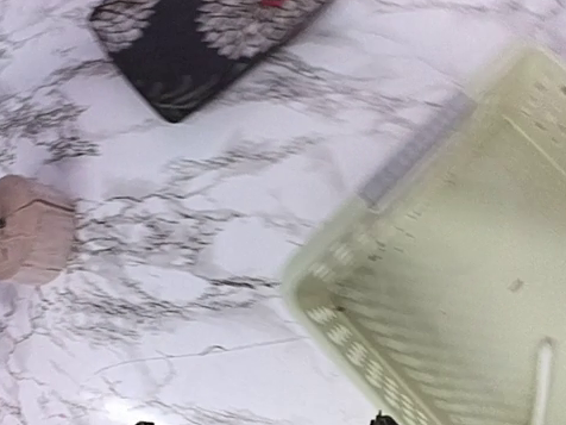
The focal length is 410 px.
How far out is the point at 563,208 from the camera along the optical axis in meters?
0.25

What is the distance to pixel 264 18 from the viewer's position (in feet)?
1.05

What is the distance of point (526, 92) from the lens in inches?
9.09

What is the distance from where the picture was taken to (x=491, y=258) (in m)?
0.25

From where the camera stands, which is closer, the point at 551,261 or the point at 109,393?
the point at 551,261

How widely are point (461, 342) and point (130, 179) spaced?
28.4 cm

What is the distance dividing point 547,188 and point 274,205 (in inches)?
7.89

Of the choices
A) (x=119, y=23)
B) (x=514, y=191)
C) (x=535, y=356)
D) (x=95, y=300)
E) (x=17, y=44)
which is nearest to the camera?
(x=535, y=356)

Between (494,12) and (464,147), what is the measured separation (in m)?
0.14

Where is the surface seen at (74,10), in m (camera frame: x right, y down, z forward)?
(-0.241, -0.243, 0.401)

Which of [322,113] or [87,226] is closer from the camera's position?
[322,113]

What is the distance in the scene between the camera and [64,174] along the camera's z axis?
34.7cm

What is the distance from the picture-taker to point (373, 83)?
29.8 centimetres

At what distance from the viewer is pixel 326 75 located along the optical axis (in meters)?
0.31

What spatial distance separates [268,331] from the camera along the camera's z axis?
276mm

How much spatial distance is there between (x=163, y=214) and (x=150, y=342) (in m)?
0.10

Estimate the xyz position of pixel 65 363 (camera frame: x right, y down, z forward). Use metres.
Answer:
(-0.189, 0.131, 0.306)

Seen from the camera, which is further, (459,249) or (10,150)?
(10,150)

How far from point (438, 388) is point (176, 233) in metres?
0.22

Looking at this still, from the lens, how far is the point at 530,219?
0.821ft

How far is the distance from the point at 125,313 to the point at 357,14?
0.31m

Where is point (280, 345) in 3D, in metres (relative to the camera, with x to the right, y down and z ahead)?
(-0.002, 0.091, 0.272)

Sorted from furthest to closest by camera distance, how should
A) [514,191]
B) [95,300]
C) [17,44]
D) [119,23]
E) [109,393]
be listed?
[17,44], [119,23], [95,300], [109,393], [514,191]
